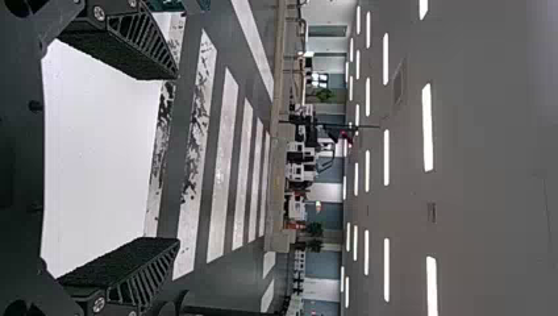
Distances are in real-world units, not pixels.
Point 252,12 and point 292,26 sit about 11.9 ft from each other.
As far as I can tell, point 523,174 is 7.2 ft from the camera.
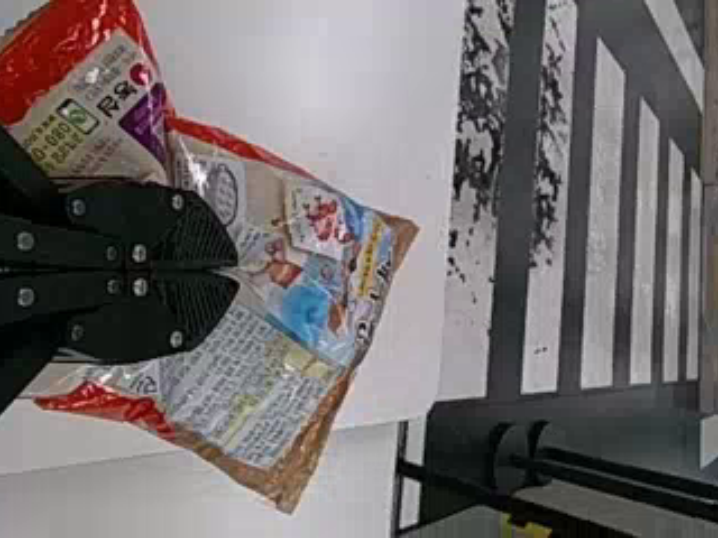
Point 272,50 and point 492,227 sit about 5.9 ft from each other.
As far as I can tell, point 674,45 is 14.5 ft from the camera.
